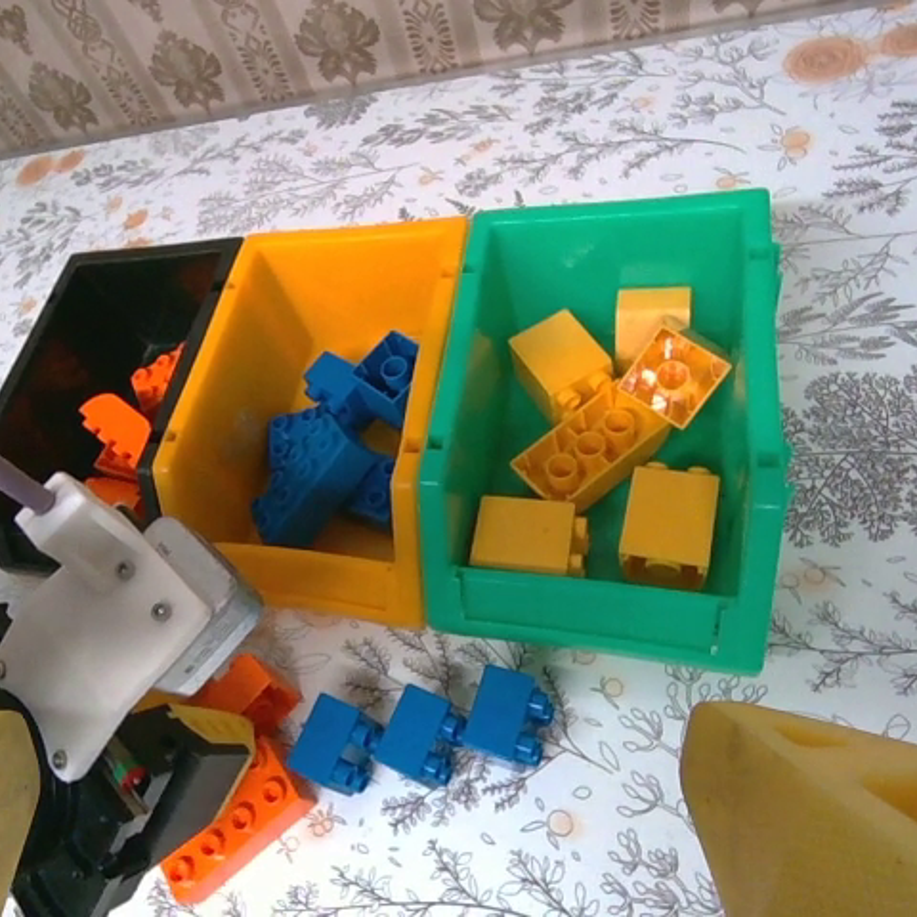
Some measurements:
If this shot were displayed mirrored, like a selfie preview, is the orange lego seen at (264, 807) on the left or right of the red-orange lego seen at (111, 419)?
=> left
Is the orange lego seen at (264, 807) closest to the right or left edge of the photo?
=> left
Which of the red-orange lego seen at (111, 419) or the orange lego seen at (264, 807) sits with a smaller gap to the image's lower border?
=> the orange lego
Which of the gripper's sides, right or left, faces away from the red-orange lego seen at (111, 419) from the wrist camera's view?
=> right
